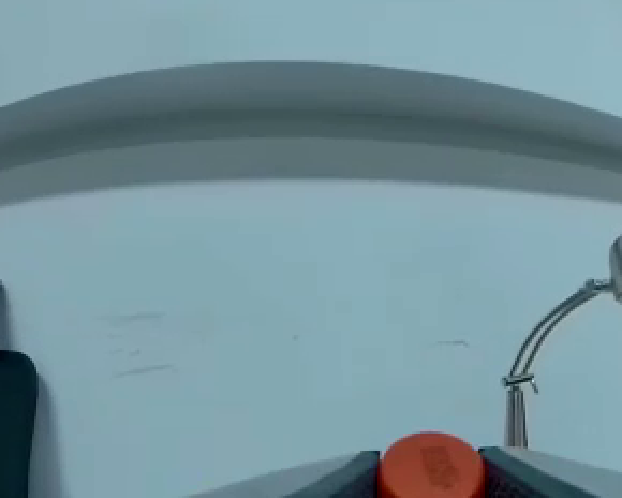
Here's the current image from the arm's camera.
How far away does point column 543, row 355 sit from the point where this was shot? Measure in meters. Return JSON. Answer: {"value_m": 0.573}
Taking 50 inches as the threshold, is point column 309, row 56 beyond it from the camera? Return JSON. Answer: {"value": false}
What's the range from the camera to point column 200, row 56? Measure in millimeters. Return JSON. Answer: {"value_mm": 579}
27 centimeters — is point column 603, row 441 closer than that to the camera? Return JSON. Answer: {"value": false}
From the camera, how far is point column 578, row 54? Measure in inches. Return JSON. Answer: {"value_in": 21.8}
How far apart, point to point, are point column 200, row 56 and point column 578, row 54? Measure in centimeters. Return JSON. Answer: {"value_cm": 81.6}
